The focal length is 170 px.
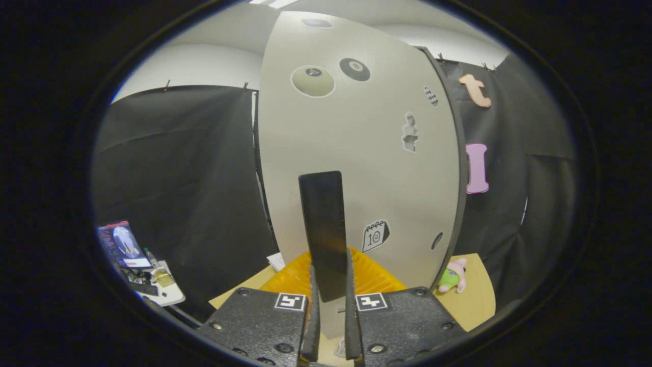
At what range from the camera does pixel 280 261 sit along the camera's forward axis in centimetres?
31.4

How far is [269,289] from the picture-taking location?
72 mm

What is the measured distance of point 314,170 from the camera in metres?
0.12

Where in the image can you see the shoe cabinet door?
(356, 153)
